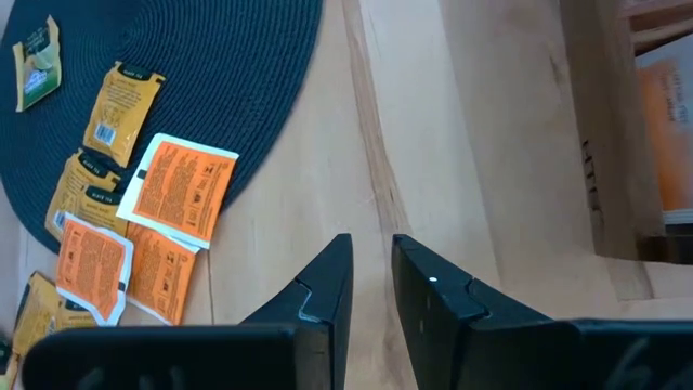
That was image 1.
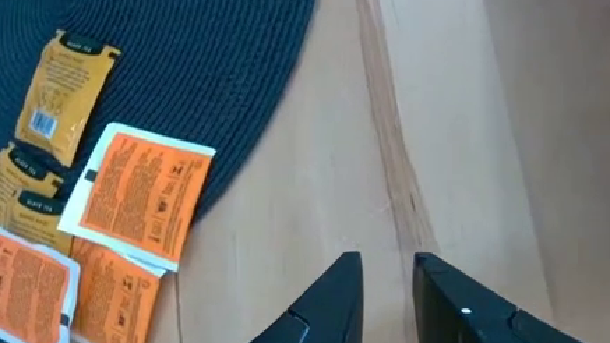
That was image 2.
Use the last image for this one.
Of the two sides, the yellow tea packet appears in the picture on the left.
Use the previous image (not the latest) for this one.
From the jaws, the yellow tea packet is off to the left as seen in the photo.
